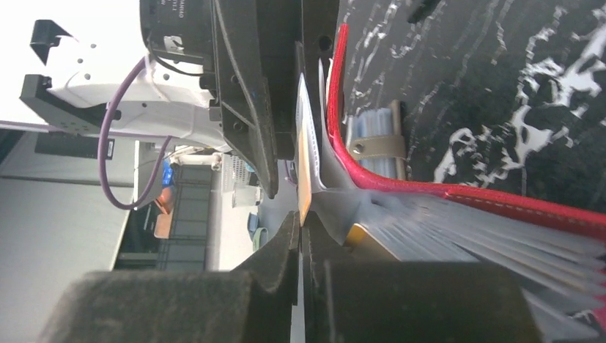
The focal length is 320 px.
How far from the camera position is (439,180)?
246mm

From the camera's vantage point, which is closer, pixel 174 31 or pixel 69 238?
pixel 174 31

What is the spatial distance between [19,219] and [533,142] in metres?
3.628

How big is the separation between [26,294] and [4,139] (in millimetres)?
1567

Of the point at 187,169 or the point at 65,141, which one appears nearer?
the point at 65,141

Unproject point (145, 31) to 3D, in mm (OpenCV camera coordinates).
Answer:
(-119, -105, 240)

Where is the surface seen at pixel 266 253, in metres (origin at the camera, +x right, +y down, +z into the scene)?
(-0.010, 0.024, 0.091)

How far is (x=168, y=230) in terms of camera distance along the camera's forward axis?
2.596m

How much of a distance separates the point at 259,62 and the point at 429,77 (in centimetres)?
16.9

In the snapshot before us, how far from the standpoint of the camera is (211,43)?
25.4cm

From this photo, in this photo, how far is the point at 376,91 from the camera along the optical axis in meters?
0.360

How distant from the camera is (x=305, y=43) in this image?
6.61 inches

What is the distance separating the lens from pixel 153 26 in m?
0.238

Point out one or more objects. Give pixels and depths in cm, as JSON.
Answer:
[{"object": "orange card", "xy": [305, 161], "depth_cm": 14.9}]

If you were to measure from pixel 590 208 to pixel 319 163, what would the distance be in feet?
0.421

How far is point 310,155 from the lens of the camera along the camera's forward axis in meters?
0.145

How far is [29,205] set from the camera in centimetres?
279.2
